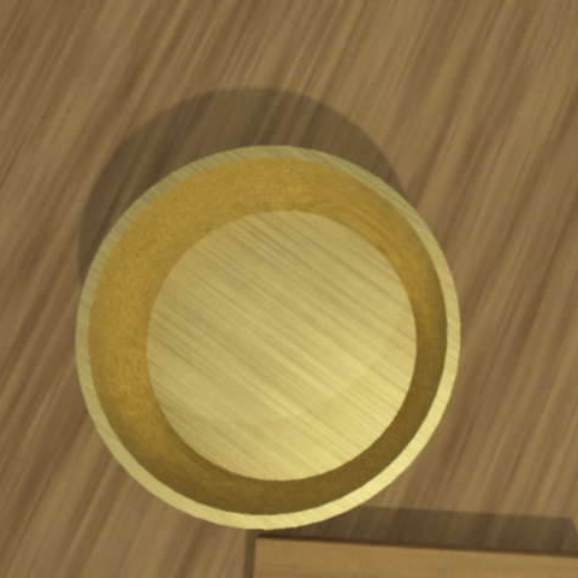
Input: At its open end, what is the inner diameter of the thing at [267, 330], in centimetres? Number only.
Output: 9.2
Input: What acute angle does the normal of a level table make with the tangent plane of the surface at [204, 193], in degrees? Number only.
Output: 10
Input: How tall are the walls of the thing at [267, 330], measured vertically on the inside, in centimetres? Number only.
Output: 2.9
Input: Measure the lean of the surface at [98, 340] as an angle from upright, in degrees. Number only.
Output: 3
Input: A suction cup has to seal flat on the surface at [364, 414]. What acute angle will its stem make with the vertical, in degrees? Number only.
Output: 0
